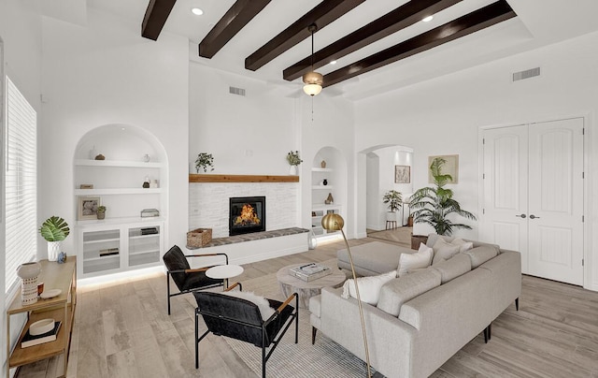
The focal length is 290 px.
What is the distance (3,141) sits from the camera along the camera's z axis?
214 centimetres

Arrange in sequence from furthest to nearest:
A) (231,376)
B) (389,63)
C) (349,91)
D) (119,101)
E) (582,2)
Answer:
1. (349,91)
2. (389,63)
3. (119,101)
4. (582,2)
5. (231,376)

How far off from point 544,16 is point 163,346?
577cm

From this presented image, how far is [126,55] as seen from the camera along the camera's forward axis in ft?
14.3

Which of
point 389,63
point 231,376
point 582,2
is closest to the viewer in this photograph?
point 231,376

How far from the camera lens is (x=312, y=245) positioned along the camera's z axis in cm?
661

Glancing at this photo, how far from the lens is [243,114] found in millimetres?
6020

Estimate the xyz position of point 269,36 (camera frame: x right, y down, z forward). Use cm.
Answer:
(-48, -247, 464)

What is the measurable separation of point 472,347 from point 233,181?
4.51m

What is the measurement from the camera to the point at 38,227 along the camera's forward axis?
356cm

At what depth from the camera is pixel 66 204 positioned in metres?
3.95

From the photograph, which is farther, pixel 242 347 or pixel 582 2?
pixel 582 2

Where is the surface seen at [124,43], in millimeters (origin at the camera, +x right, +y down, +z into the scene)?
(-2633, -2195, 4332)

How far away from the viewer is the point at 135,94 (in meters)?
4.41

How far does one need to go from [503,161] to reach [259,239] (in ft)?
15.2

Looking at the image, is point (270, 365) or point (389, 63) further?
point (389, 63)

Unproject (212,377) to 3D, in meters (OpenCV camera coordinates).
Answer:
(-0.70, 1.52, 2.31)

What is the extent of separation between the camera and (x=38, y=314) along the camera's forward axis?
9.30 feet

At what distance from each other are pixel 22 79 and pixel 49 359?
271cm

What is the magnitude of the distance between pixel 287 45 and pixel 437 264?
379cm

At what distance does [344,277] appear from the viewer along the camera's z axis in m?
3.41

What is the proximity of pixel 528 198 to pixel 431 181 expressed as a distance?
1683mm

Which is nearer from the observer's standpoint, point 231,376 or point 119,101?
point 231,376
